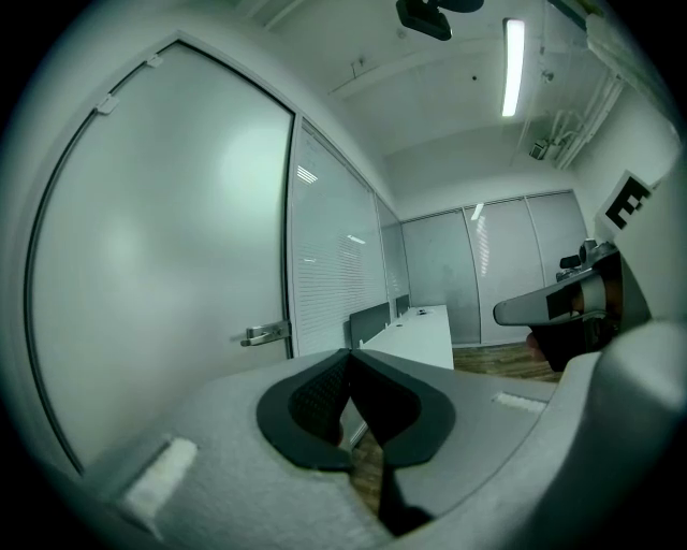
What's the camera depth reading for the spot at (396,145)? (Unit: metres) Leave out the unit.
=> 2.54
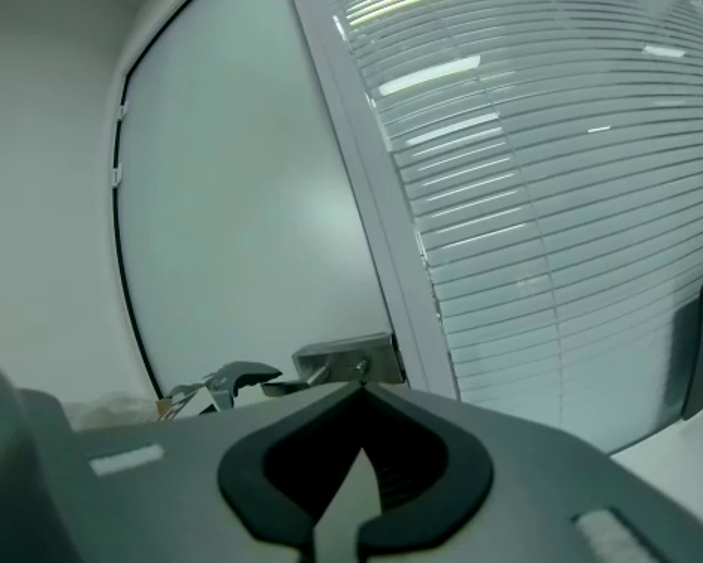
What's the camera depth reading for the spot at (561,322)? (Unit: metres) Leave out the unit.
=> 0.22
